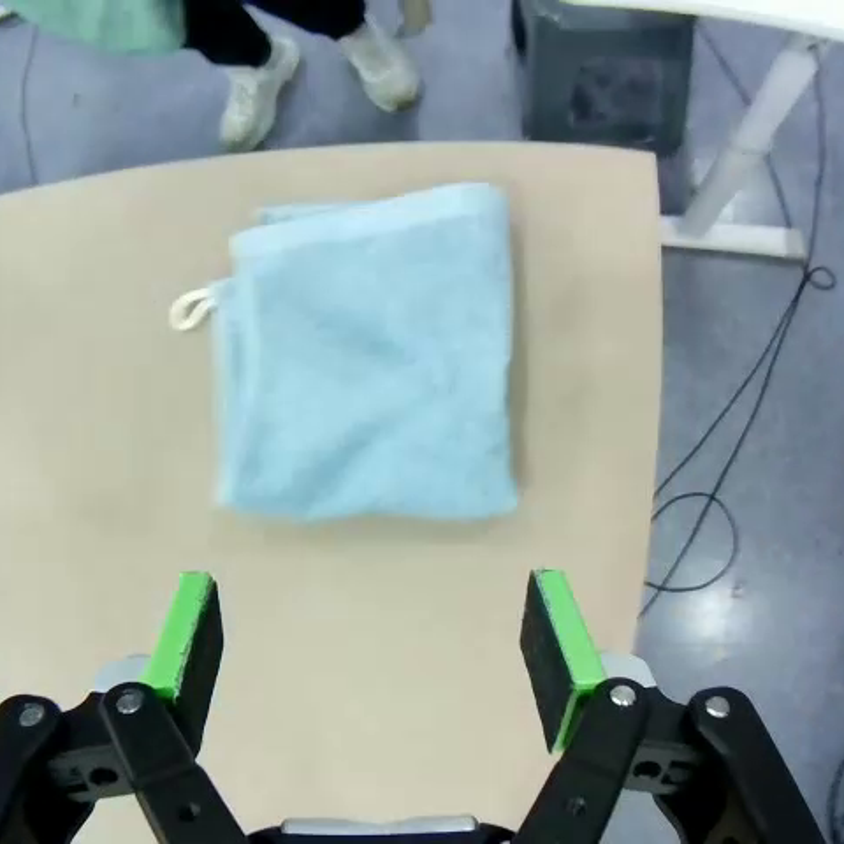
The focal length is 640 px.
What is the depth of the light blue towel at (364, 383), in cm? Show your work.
Physical size: about 17.5 cm
Edge pixels: (360, 205), (367, 512)
Size in pixels = sqrt((367 - 360)^2 + (512 - 205)^2) = 307 px
Distance from the camera = focal length * physical size / size in pixels = 640 * 17.5 / 307 = 36.5 cm
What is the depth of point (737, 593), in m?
1.074
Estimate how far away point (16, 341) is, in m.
0.462
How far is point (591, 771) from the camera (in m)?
0.087
